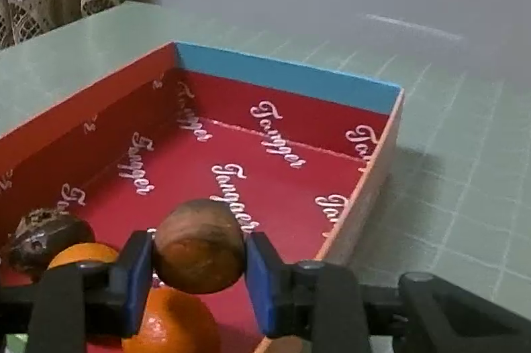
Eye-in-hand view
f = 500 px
Give me the width of the dark brown fruit located at (198, 254), please. Answer: approx. 0.023 m
Does the orange located at (176, 345) or the dark brown fruit located at (198, 254) sit farther from the camera? Answer: the orange
